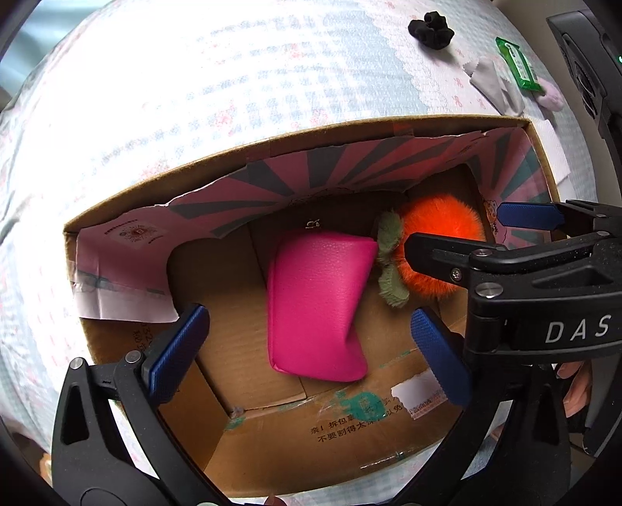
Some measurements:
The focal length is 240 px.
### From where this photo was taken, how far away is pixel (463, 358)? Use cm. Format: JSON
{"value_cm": 6.8}

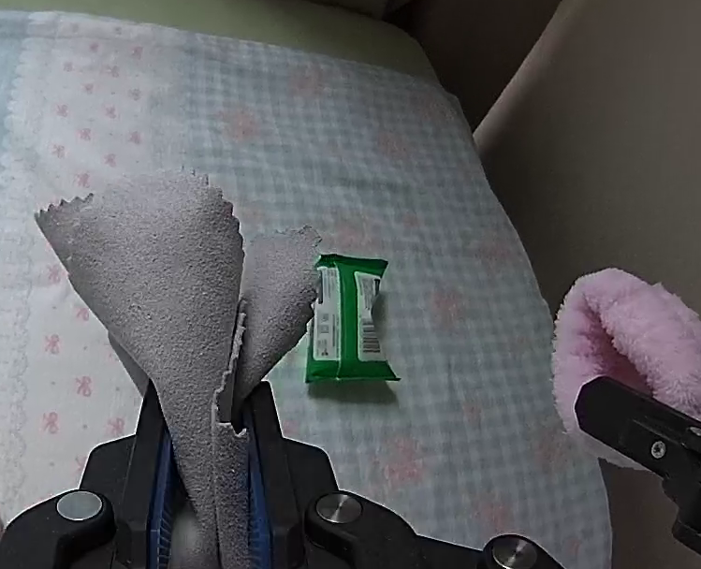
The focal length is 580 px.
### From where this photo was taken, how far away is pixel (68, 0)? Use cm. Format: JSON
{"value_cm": 54.3}

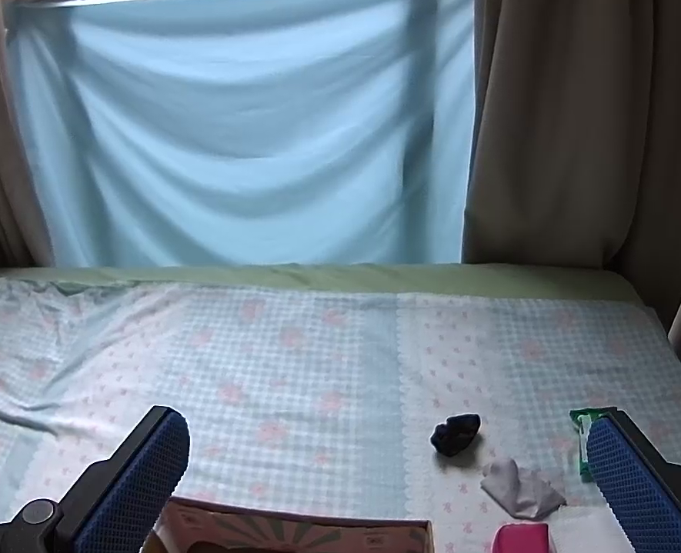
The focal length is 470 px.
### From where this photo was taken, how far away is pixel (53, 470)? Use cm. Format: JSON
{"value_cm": 59.7}

